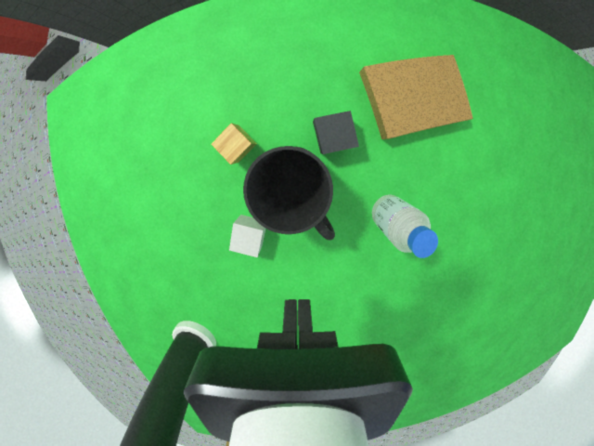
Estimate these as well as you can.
1. Determine whether the mug at pixel (290, 191) is located at a distance greater than 200 mm from the camera. Return a boolean.
true
2. Looking at this photo, what's the depth of the block at pixel (335, 132), in mm?
249
3. Which sits closer to the camera, the cube at pixel (247, 236) or the bottle at pixel (405, 226), in this frame?
bottle
4. Depth to point (196, 225), please. Give it in mm.
334
5. I want to know how far point (104, 124) is from the camera. Give it in mm.
283
6. So which is further, the box at pixel (416, 94) or point (429, 343)?
point (429, 343)
7. The bottle at pixel (405, 226) to the mug at pixel (290, 191), how far, in mm?
153
8. Which is closer to where the photo was taken from, point (81, 181) or point (48, 260)?
point (81, 181)
